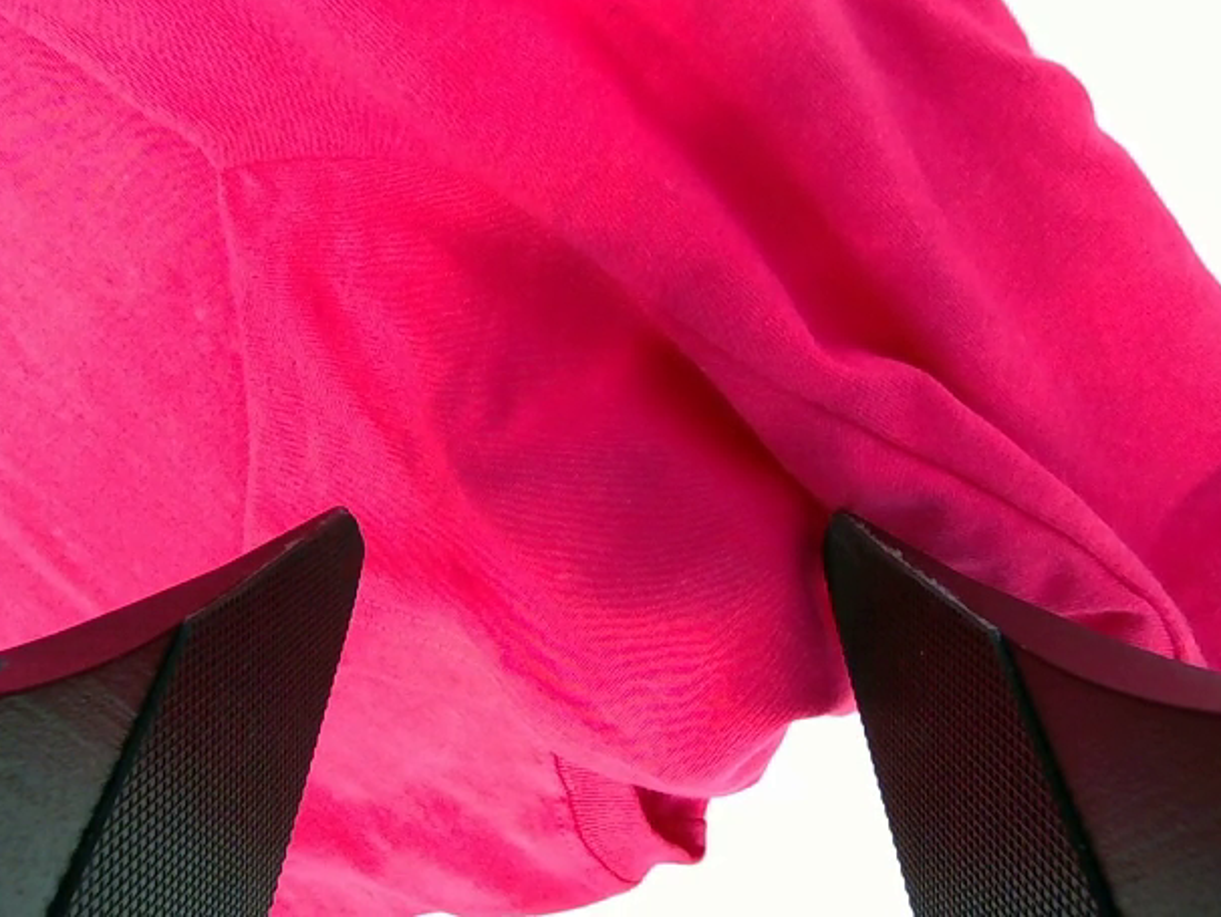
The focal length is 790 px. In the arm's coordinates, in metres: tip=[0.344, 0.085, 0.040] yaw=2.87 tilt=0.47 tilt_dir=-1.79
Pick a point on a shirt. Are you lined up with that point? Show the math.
Shirt: pixel (460, 353)
Spot straight below the gripper: (586, 527)
Error right in the picture ≈ -0.025 m
Error up in the picture ≈ 0.029 m
Picture right, in the arm's axes = (cos(yaw), sin(yaw)) = (cos(2.87), sin(2.87)) = (-0.963, 0.268)
Picture up, in the arm's axes = (-sin(yaw), cos(yaw)) = (-0.268, -0.963)
Move = error right × picture right + error up × picture up = -0.025 × (-0.963, 0.268) + 0.029 × (-0.268, -0.963) = (0.016, -0.035) m
Goal = tip + move = (0.344, 0.085) + (0.016, -0.035) = (0.360, 0.050) m
Distance to move = √(0.016² + (-0.035)²) = 0.038 m
Lined up (within 0.02 m)? 0.038 ≥ 0.02, so no
